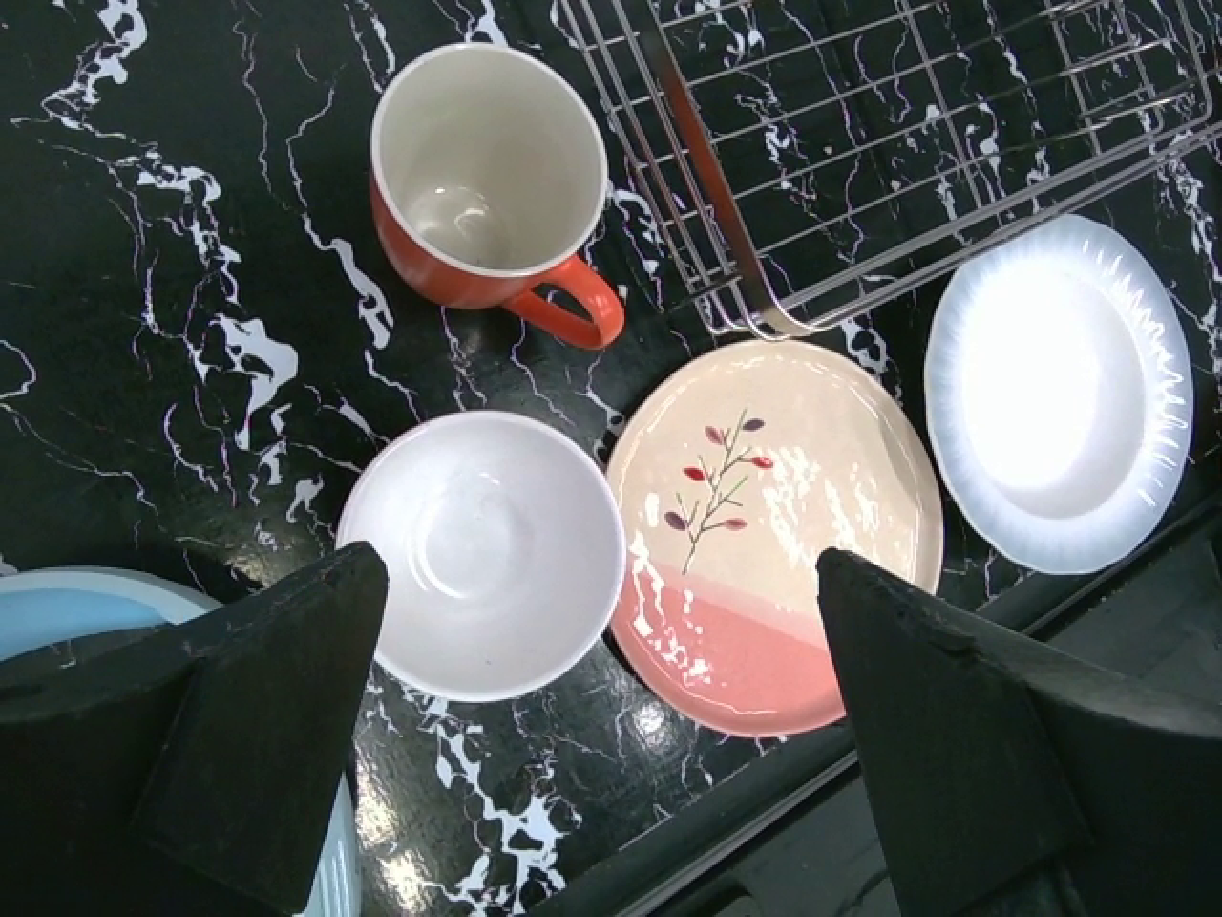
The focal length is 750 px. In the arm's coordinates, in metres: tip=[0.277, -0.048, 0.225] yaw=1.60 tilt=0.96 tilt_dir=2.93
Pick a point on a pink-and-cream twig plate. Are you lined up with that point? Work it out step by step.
Pink-and-cream twig plate: pixel (776, 533)
Spot straight below the gripper: (465, 529)
Offset right in the image ≈ 0.167 m
Offset up in the image ≈ -0.002 m
Image right, in the arm's axes = (cos(yaw), sin(yaw)) = (cos(1.60), sin(1.60)) = (-0.029, 1.000)
Image up, in the arm's axes = (-sin(yaw), cos(yaw)) = (-1.000, -0.029)
Move = offset right × image right + offset up × image up = 0.167 × (-0.029, 1.000) + (-0.002) × (-1.000, -0.029) = (-0.003, 0.167) m
New position = tip + move = (0.277, -0.048) + (-0.003, 0.167) = (0.274, 0.119) m
Distance to move = √((-0.003)² + 0.167²) = 0.167 m
Lined up (within 0.02 m)? 0.167 ≥ 0.02, so no
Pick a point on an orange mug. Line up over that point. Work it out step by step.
Orange mug: pixel (489, 172)
Spot straight below the gripper: (465, 529)
Offset right in the image ≈ 0.004 m
Offset up in the image ≈ 0.157 m
Image right, in the arm's axes = (cos(yaw), sin(yaw)) = (cos(1.60), sin(1.60)) = (-0.029, 1.000)
Image up, in the arm's axes = (-sin(yaw), cos(yaw)) = (-1.000, -0.029)
Move = offset right × image right + offset up × image up = 0.004 × (-0.029, 1.000) + 0.157 × (-1.000, -0.029) = (-0.157, -0.001) m
New position = tip + move = (0.277, -0.048) + (-0.157, -0.001) = (0.120, -0.049) m
Distance to move = √((-0.157)² + (-0.001)²) = 0.157 m
Lined up to begin with (within 0.02 m)? 0.157 ≥ 0.02, so no
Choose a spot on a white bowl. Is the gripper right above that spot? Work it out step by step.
White bowl: pixel (489, 554)
Spot straight below the gripper: (465, 529)
Offset right in the image ≈ 0.012 m
Offset up in the image ≈ -0.011 m
Image right, in the arm's axes = (cos(yaw), sin(yaw)) = (cos(1.60), sin(1.60)) = (-0.029, 1.000)
Image up, in the arm's axes = (-sin(yaw), cos(yaw)) = (-1.000, -0.029)
Move = offset right × image right + offset up × image up = 0.012 × (-0.029, 1.000) + (-0.011) × (-1.000, -0.029) = (0.011, 0.012) m
New position = tip + move = (0.277, -0.048) + (0.011, 0.012) = (0.288, -0.036) m
Distance to move = √(0.011² + 0.012²) = 0.016 m
Lined up (within 0.02 m)? 0.016 < 0.02, so yes
